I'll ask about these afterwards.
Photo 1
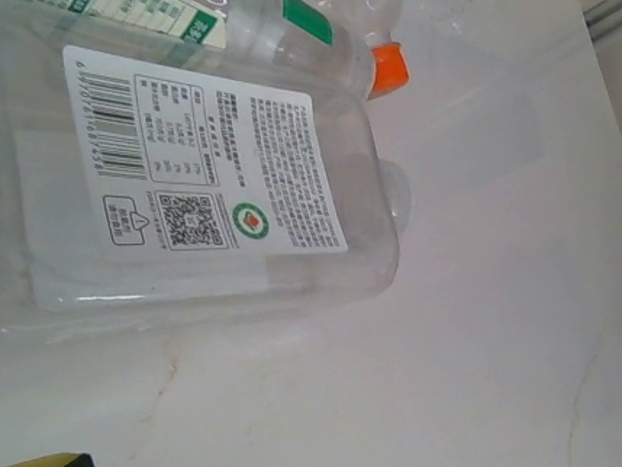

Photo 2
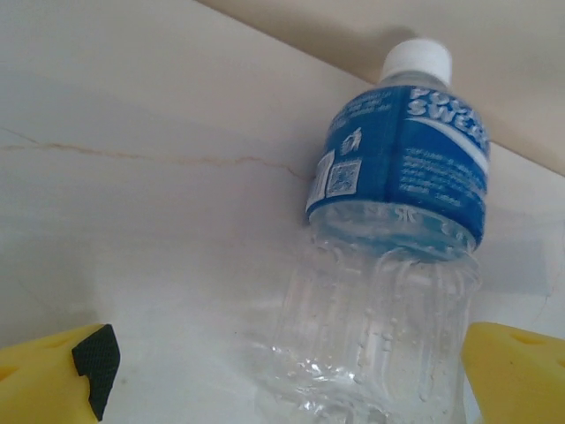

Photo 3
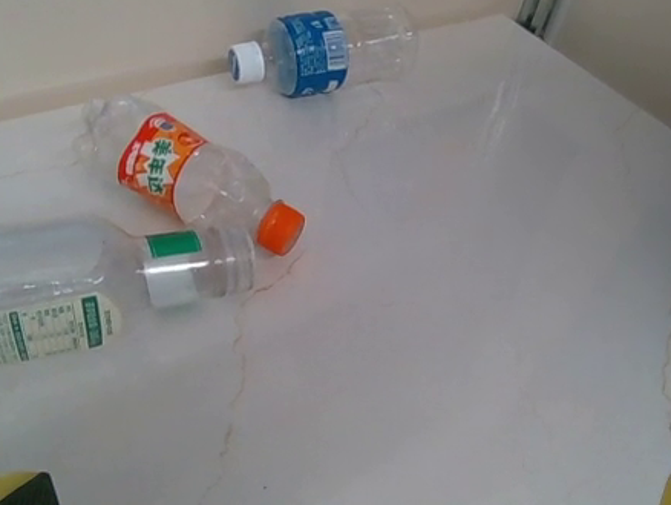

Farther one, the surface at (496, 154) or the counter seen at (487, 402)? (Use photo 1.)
The surface at (496, 154).

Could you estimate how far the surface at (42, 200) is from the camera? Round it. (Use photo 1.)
0.14 metres.

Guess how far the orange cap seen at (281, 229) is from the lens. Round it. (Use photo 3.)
0.36 metres.

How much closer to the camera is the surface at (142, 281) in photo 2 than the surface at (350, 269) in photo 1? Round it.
0.09 metres.

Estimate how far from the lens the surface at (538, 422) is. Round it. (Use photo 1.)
0.33 metres.

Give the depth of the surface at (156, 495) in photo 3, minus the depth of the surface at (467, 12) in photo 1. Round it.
-0.16 metres.

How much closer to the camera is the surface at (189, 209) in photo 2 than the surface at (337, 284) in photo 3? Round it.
0.26 metres.

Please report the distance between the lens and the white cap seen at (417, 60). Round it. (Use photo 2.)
0.15 metres.

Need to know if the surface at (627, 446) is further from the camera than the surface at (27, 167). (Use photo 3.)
Nope.

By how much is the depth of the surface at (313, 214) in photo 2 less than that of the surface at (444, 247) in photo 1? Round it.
0.19 metres.

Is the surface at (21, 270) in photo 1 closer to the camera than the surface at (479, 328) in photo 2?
Nope.

